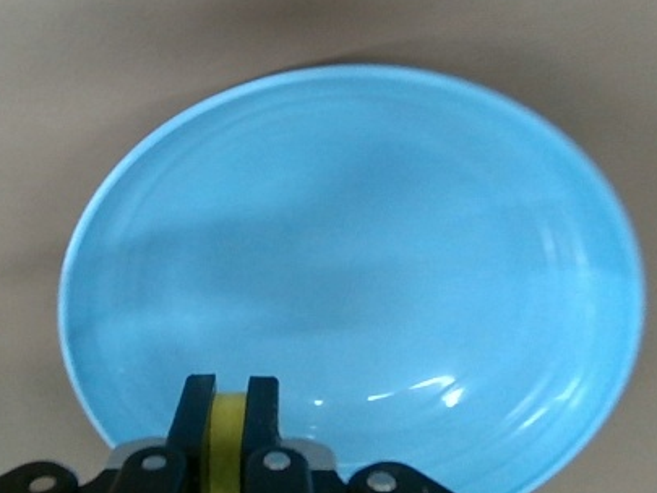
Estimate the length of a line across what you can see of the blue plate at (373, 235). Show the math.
True size ≈ 18.6 cm
Opposite edges: (79, 224), (641, 323)
Apparent size = √((641 - 79)² + (323 - 224)²) = 571 px
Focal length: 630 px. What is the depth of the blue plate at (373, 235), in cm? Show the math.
Distance = focal length × true size / apparent size = 630 × 18.6 / 571 = 20.5 cm
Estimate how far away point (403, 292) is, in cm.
23.2
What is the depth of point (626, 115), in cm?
20.8
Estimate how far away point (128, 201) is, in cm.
20.8
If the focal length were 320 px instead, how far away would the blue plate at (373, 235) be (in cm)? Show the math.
Distance = focal length × true size / apparent size = 320 × 18.6 / 571 = 10.4 cm
